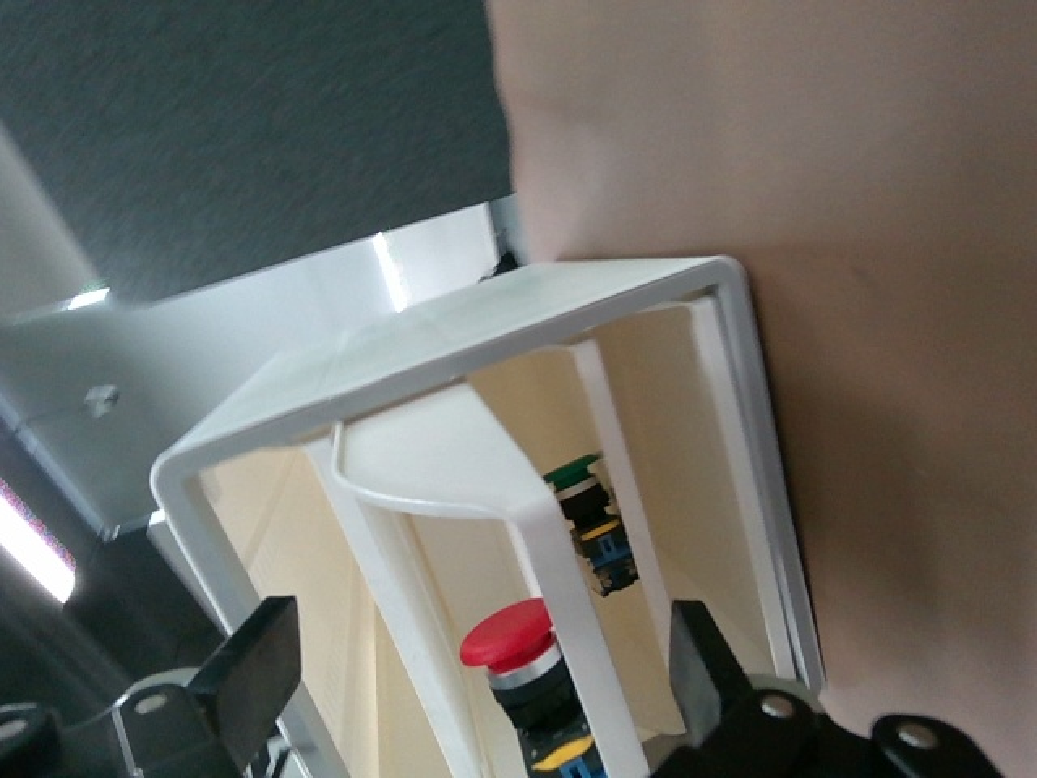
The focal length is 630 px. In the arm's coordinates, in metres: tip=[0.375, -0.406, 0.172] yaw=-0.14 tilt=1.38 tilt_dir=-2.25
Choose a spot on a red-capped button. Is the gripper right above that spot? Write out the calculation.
Red-capped button: pixel (509, 639)
Going straight down, the gripper lands at: (1031, 409)
Offset right in the image: about -0.004 m
Offset up in the image: about -0.060 m
Image right, in the arm's axes = (cos(yaw), sin(yaw)) = (cos(-0.14), sin(-0.14)) = (0.990, -0.140)
Image up, in the arm's axes = (-sin(yaw), cos(yaw)) = (0.140, 0.990)
Move = offset right * image right + offset up * image up = -0.004 * (0.990, -0.140) + (-0.060) * (0.140, 0.990) = (-0.012, -0.059) m
New position = tip + move = (0.375, -0.406) + (-0.012, -0.059) = (0.363, -0.465) m
Length of the move = sqrt((-0.012)^2 + (-0.059)^2) = 0.060 m
Lined up (within 0.02 m)? 0.060 >= 0.02, so no
